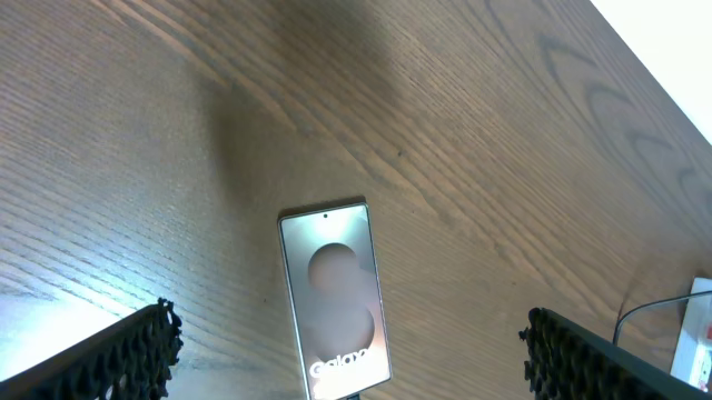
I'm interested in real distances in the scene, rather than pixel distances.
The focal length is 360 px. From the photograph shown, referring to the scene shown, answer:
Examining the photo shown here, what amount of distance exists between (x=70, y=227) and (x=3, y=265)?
0.129 ft

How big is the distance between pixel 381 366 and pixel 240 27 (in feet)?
1.001

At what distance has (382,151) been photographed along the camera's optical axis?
33.0 centimetres

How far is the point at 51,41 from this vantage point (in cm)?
22.9

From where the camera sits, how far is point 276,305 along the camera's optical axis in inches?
11.42

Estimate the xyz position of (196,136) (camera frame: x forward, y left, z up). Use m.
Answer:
(0.265, 0.120, 0.048)

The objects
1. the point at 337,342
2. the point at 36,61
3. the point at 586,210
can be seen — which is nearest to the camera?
the point at 36,61

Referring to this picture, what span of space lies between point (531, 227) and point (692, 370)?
37.2 centimetres

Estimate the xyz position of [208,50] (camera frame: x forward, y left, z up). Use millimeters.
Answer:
(268, 112, 112)

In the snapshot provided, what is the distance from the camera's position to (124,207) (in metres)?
0.246

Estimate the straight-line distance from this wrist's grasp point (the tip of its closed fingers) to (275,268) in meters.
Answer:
0.207

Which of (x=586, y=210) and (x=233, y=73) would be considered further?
(x=586, y=210)

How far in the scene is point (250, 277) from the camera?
0.282m

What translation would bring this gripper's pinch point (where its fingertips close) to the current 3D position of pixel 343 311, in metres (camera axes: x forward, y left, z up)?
(0.210, 0.012, -0.060)

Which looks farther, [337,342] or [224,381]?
[337,342]

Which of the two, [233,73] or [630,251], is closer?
[233,73]

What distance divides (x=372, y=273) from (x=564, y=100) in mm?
325

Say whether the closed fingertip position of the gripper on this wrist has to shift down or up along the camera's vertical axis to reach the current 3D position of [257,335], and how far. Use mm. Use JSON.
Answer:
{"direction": "down", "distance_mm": 72}

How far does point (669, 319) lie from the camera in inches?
21.09

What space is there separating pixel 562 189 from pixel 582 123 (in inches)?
3.59

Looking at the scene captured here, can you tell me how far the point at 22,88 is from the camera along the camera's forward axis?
223 millimetres

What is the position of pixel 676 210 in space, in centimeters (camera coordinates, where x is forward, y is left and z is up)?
(54.6, -48.6, -1.5)

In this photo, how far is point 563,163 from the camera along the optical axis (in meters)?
0.435

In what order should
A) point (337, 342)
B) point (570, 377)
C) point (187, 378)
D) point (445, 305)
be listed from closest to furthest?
point (570, 377) → point (187, 378) → point (337, 342) → point (445, 305)

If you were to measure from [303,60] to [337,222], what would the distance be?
5.41 inches

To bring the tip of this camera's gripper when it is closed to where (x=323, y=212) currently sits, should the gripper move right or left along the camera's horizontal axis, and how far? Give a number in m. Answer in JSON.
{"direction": "left", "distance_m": 0.028}

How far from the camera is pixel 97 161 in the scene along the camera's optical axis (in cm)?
23.9
